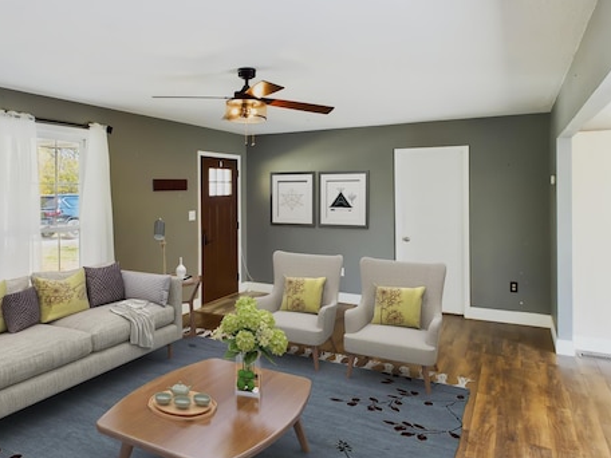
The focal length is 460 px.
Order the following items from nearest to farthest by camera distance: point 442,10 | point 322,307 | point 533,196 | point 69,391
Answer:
point 442,10
point 69,391
point 322,307
point 533,196

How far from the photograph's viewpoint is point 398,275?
168 inches

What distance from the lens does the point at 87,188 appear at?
4.44 metres

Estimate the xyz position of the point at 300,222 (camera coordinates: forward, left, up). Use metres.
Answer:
(6.87, 0.08, 0.09)

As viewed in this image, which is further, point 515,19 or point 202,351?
point 202,351

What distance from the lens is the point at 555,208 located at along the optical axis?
182 inches

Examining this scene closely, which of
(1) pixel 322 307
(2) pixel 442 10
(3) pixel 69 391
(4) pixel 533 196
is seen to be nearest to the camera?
(2) pixel 442 10

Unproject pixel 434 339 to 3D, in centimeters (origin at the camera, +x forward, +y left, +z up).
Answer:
(366, -99, -85)

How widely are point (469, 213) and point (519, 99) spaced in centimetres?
161

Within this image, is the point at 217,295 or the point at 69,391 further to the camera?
the point at 217,295

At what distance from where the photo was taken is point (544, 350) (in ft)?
15.5

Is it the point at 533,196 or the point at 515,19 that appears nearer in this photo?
the point at 515,19

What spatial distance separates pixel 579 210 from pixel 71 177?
5085 mm

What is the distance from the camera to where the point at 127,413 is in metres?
2.39

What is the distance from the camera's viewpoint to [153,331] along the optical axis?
154 inches

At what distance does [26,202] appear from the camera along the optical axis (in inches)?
153

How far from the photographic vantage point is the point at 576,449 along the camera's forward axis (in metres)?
2.93

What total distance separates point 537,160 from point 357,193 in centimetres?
222

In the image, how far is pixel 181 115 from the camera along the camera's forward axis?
5.24 m

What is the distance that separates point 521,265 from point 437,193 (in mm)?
1295

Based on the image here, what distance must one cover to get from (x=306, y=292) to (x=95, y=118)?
283cm

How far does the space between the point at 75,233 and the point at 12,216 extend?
0.78 metres

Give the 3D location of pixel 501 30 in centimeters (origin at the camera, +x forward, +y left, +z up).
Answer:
(265, -111, 113)
